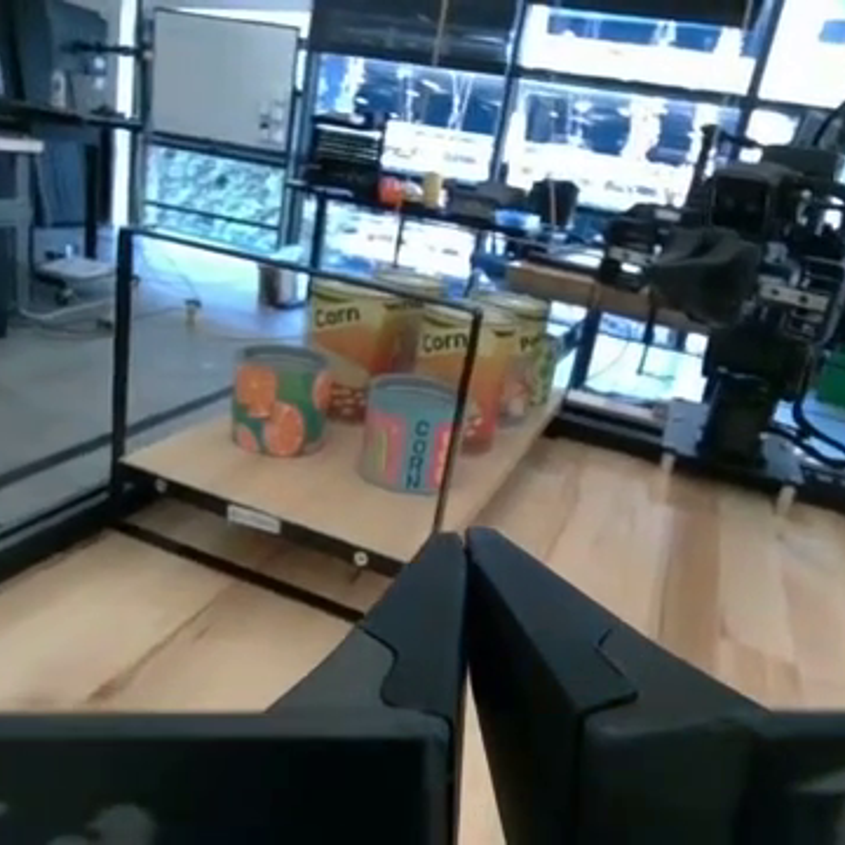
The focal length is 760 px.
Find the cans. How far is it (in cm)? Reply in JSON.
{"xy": [395, 388], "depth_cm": 48.6}
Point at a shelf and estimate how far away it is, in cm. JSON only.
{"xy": [191, 465], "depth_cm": 45.5}
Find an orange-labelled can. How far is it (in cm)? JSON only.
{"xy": [282, 400], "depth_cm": 47.8}
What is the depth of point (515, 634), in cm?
7.8
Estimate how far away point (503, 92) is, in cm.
359.6
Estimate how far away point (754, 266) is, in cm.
54.2
